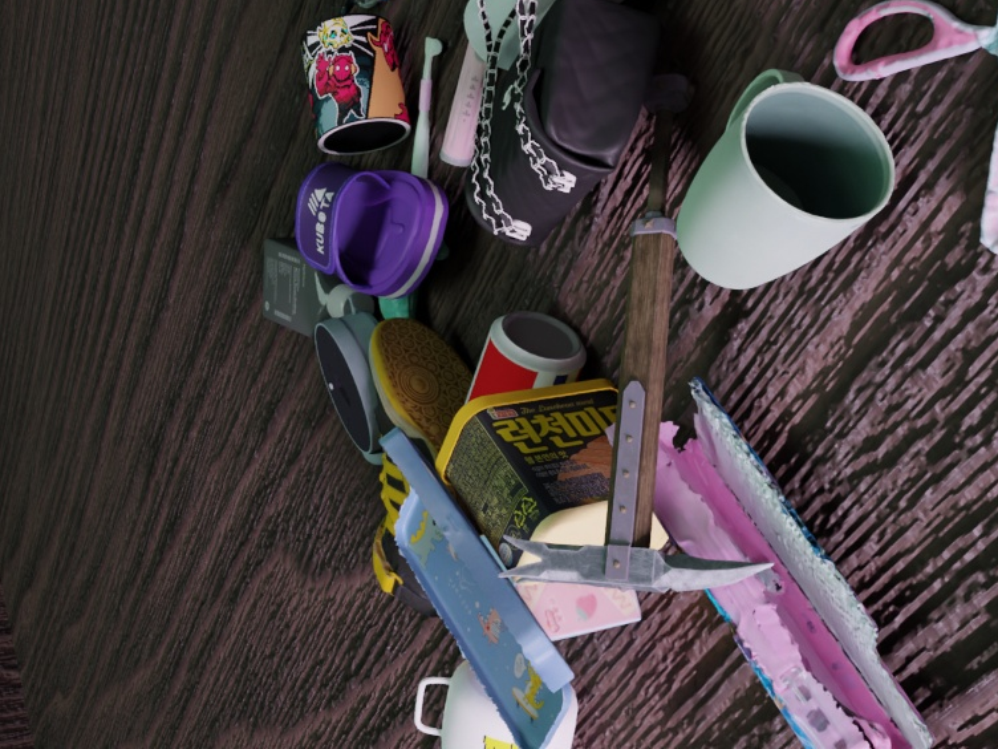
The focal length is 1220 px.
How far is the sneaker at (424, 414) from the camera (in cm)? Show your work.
Opposite edges: (418, 321), (418, 613)
Real size across the line of sight ≈ 23.5 cm
Apparent size = 613 - 321 = 292 px
Depth = focal length × real size / apparent size = 1220 × 23.5 / 292 = 98.2 cm
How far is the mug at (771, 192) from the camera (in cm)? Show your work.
Opposite edges: (843, 96), (728, 289)
Real size across the line of sight ≈ 12.1 cm
Apparent size = √((843 - 728)² + (289 - 96)²) = 225 px
Depth = focal length × real size / apparent size = 1220 × 12.1 / 225 = 65.6 cm
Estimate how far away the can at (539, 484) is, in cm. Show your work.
Opposite edges: (513, 391), (513, 565)
Real size across the line of sight ≈ 11.2 cm
Apparent size = 565 - 391 = 174 px
Depth = focal length × real size / apparent size = 1220 × 11.2 / 174 = 78.5 cm
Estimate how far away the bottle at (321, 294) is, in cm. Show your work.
Opposite edges: (267, 239), (370, 313)
Real size across the line of sight ≈ 12.4 cm
Apparent size = √((370 - 267)² + (313 - 239)²) = 127 px
Depth = focal length × real size / apparent size = 1220 × 12.4 / 127 = 119.1 cm
